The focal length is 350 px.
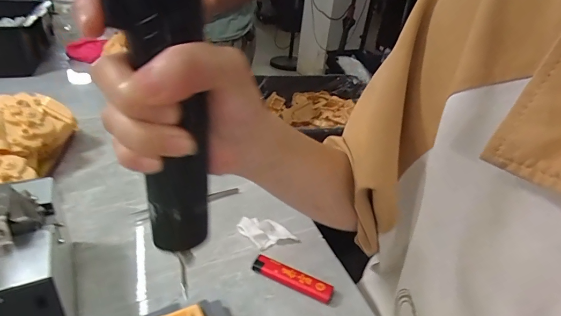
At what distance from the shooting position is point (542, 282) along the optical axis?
0.182m

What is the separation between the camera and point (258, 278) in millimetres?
334

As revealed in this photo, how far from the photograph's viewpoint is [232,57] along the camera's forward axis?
0.165 meters

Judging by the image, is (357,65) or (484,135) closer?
(484,135)

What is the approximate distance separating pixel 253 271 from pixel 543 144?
0.840ft

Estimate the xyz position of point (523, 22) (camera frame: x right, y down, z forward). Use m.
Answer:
(0.127, -0.070, 0.185)

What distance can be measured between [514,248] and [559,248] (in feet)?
0.069

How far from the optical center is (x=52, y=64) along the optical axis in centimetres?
78.0

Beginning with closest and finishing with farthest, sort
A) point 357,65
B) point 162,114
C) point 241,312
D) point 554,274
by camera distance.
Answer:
point 162,114
point 554,274
point 241,312
point 357,65

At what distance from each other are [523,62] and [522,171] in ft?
0.196

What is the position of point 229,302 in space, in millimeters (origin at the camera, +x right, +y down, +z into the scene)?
(-45, 128, 306)

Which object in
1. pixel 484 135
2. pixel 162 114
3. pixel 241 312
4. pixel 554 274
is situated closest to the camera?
pixel 162 114

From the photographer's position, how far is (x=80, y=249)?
1.114 ft

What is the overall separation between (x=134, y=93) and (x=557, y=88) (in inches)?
7.62

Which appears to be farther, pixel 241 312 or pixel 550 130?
pixel 241 312

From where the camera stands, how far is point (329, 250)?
1.232 feet

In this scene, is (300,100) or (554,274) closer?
(554,274)

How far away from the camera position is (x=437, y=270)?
22.8 centimetres

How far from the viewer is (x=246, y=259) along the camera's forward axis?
352mm

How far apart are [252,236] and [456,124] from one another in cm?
23.5

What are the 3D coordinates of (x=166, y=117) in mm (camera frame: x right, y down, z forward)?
(-52, -18, 157)

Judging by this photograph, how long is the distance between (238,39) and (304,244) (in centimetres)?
85.3

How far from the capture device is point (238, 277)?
0.332m
